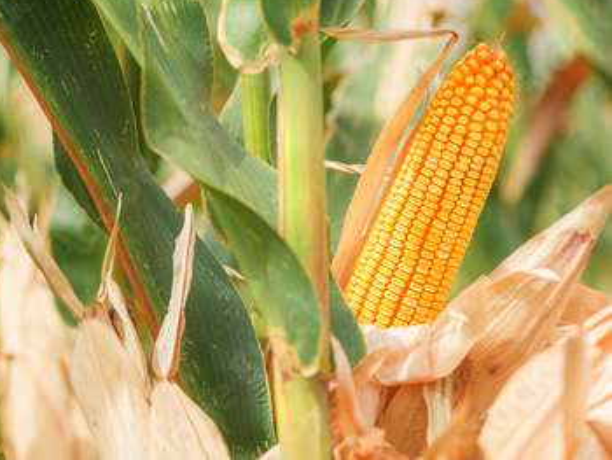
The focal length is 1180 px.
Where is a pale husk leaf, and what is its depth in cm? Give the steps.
Position in the image: (175, 303)
Endpoints: (163, 378), (191, 205)
Size in the image = sqrt((191 - 163)^2 + (378 - 205)^2) = 175 px
Actual size: about 9.5 cm
Depth = focal length * actual size / size in the image = 1180 * 9.5 / 175 = 64.1 cm
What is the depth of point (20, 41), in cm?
67.8
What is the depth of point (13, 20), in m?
0.678
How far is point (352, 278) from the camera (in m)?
0.718
